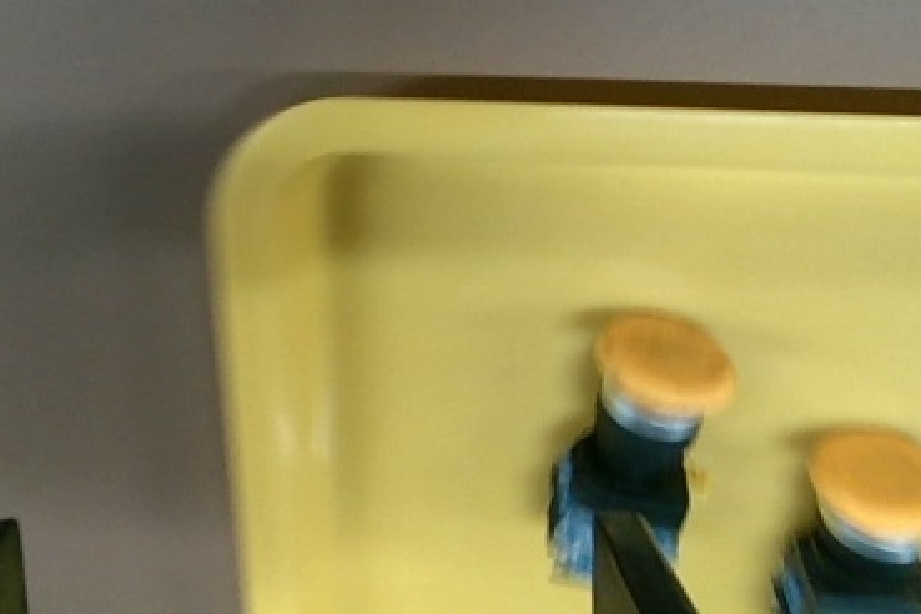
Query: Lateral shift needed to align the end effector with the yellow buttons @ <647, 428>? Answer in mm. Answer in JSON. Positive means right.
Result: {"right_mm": 89}
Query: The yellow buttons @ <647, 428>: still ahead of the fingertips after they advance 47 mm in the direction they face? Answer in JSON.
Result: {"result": true}
